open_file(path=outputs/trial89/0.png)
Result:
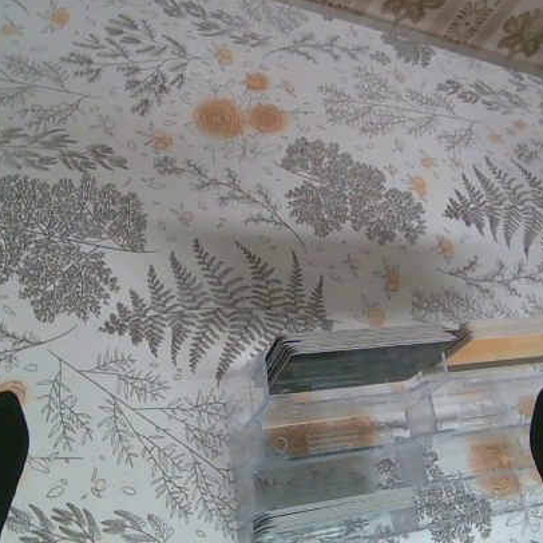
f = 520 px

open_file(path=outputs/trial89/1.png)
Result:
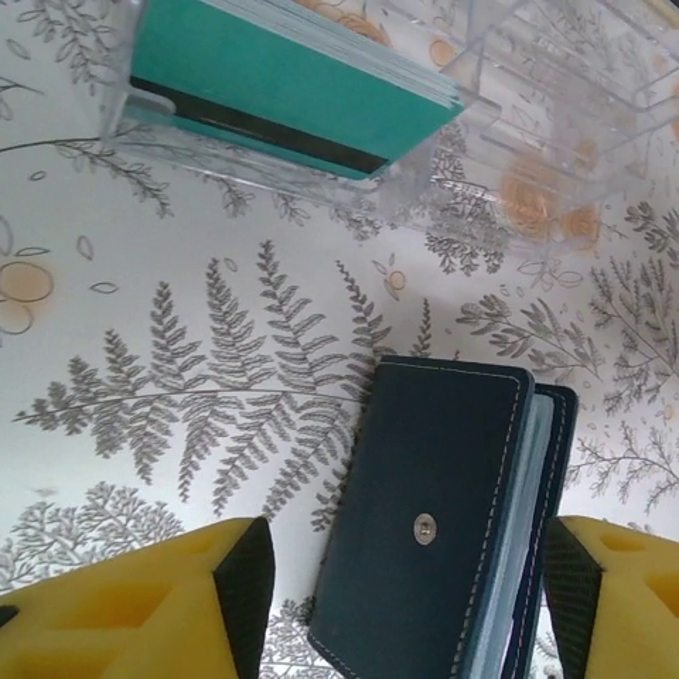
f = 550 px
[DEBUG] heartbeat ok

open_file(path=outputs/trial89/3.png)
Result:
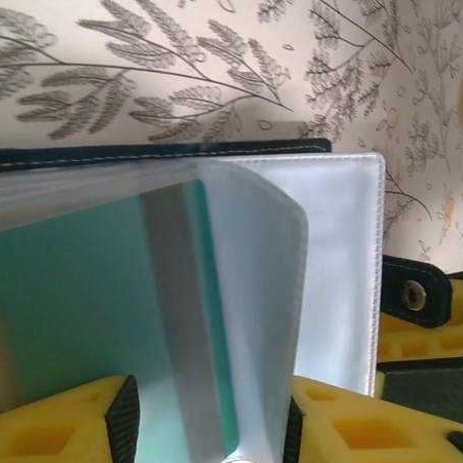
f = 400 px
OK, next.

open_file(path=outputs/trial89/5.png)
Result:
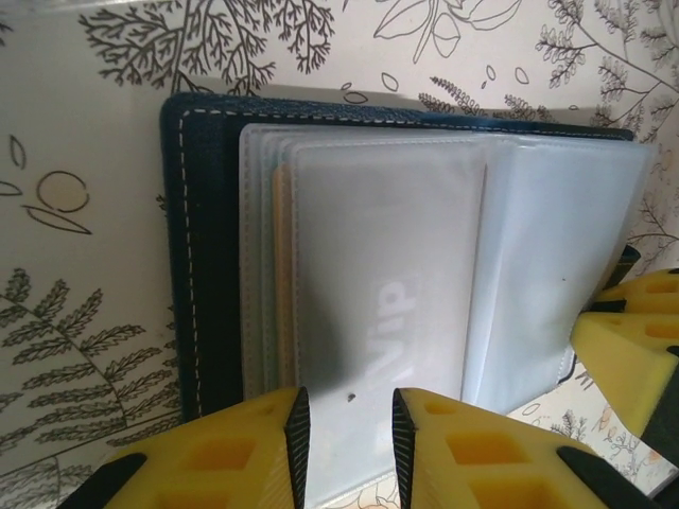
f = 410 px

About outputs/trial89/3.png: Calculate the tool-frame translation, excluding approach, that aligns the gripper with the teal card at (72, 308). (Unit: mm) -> 30 left; 21 up
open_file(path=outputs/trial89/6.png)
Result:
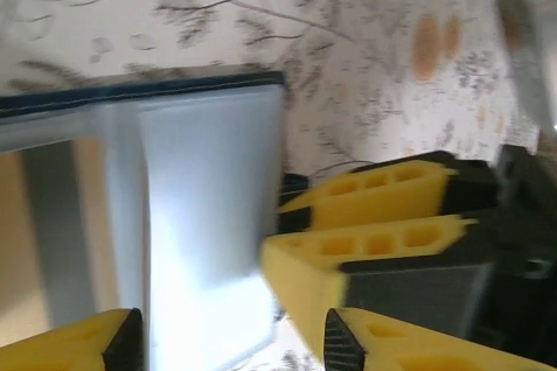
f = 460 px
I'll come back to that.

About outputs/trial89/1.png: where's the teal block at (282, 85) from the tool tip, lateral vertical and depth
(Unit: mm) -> 34 left; 69 up; 97 forward
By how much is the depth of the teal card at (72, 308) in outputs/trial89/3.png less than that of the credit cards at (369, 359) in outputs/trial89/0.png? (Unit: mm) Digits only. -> 164
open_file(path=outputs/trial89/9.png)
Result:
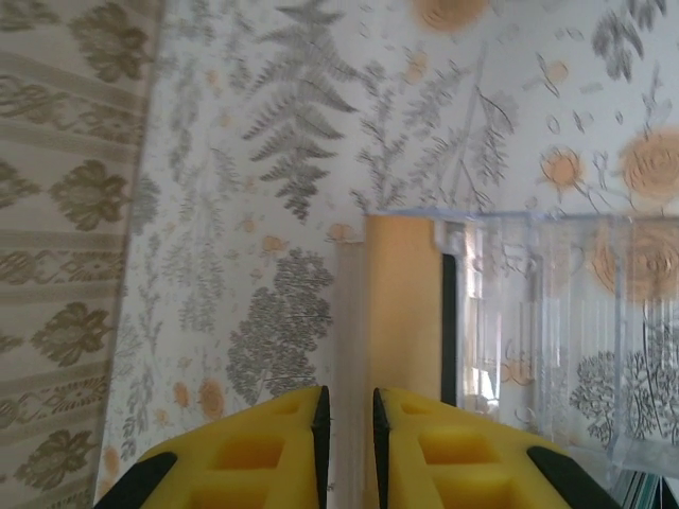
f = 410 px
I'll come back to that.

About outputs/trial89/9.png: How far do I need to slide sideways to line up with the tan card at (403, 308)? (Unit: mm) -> 17 right
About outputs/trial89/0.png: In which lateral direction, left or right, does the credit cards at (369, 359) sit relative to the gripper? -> right
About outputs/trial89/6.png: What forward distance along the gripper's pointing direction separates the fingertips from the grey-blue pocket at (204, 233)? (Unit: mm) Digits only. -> 49
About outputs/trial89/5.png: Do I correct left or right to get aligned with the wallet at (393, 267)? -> right
